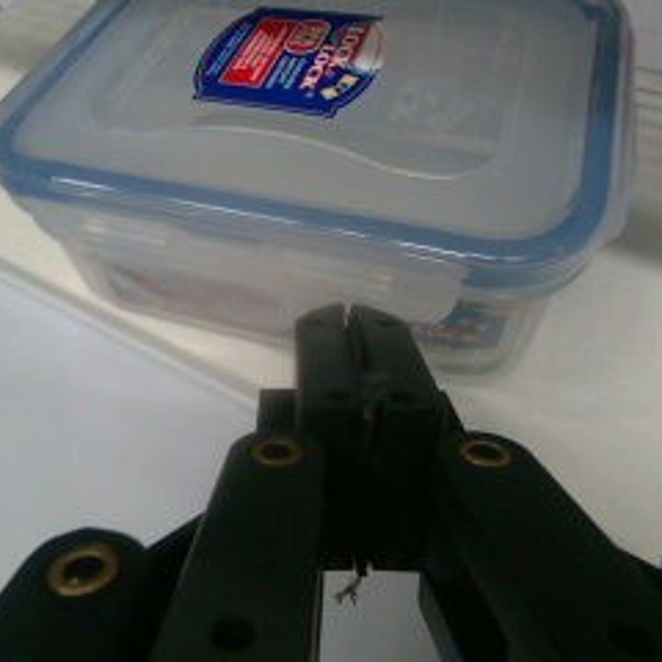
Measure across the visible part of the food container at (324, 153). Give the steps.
True size ≈ 11.7 cm
Edges: (4, 187), (630, 187)
Apparent size = 630 - 4 = 626 px
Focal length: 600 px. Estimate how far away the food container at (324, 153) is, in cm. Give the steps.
Depth = focal length · true size / apparent size = 600 · 11.7 / 626 = 11.2 cm
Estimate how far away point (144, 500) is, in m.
0.14
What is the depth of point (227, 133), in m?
0.12
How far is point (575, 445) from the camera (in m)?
0.12
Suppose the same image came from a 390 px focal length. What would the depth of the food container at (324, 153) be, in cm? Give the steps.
Depth = focal length · true size / apparent size = 390 · 11.7 / 626 = 7.3 cm
